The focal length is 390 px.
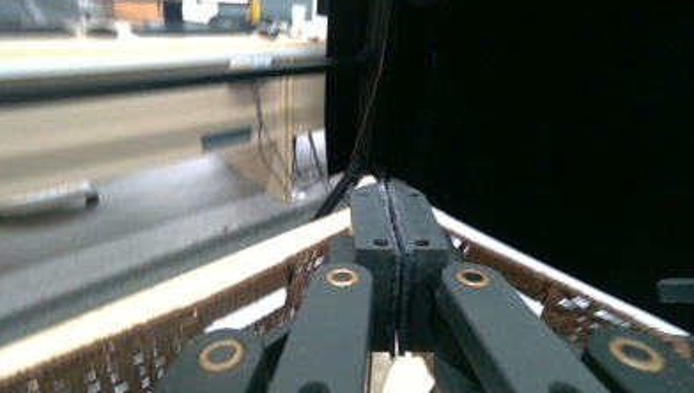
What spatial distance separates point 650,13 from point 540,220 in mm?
647

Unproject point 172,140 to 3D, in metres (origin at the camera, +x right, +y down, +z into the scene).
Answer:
(-0.640, -0.205, 1.402)

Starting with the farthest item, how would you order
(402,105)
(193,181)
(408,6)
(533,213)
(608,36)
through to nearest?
(193,181) > (402,105) > (408,6) > (533,213) > (608,36)

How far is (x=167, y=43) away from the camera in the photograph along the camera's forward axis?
4.220 ft

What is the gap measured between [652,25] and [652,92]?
6.39 inches

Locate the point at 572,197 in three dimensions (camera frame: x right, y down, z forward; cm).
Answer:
(70.4, 0.2, 119.4)

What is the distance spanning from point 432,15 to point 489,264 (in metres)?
1.315

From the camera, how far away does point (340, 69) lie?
148.2cm

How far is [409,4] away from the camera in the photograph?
4.728 feet

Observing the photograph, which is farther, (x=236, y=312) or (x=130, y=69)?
(x=130, y=69)

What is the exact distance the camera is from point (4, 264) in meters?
1.337

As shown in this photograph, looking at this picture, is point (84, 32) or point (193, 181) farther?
point (193, 181)

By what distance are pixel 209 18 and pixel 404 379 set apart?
196.7 cm

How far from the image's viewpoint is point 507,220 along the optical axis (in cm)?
140.0

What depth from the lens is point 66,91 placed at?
0.898 m

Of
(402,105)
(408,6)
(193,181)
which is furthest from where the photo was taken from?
(193,181)

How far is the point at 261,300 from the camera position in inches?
13.03

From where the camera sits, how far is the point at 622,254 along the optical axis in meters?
1.114

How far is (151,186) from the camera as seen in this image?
1883mm

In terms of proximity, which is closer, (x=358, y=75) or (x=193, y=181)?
(x=358, y=75)

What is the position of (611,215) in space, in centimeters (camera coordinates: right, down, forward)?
(77.1, 5.4, 111.4)

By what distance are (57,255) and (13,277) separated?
0.456 ft

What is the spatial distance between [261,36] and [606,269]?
5.016 ft
